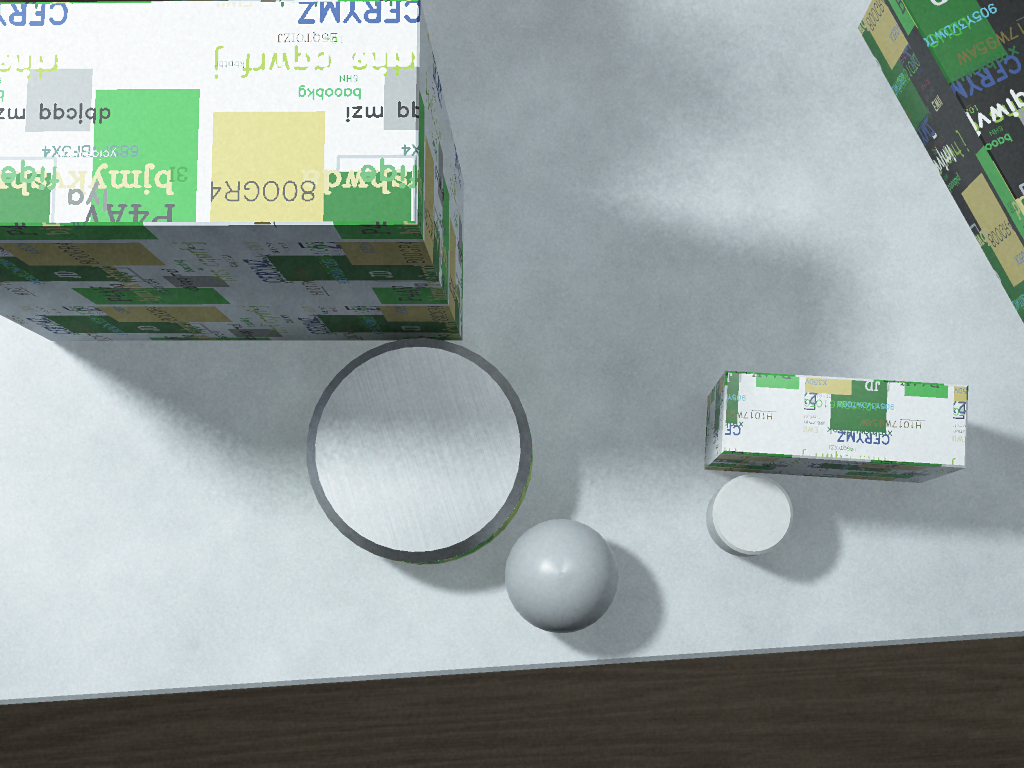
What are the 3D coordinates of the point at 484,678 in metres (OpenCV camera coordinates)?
(-0.025, 0.268, 1.456)

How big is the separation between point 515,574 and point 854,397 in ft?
0.456

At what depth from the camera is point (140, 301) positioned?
55.7 centimetres

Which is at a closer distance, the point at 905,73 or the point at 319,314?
the point at 319,314

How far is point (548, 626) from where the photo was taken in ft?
1.939

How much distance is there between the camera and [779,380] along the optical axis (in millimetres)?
559

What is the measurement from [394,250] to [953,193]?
0.268m

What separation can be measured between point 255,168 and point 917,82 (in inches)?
11.41

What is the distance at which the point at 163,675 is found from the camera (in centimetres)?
62.4

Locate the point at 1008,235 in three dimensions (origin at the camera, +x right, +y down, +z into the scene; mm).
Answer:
(187, -56, 601)

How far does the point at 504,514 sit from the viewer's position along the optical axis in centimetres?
59.5

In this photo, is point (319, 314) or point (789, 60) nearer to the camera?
point (319, 314)

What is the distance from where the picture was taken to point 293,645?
0.623 meters

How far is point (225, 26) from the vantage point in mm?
450

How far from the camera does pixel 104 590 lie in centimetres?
62.9

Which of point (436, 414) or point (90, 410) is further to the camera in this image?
point (90, 410)

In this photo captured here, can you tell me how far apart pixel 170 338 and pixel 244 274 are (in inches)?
5.35
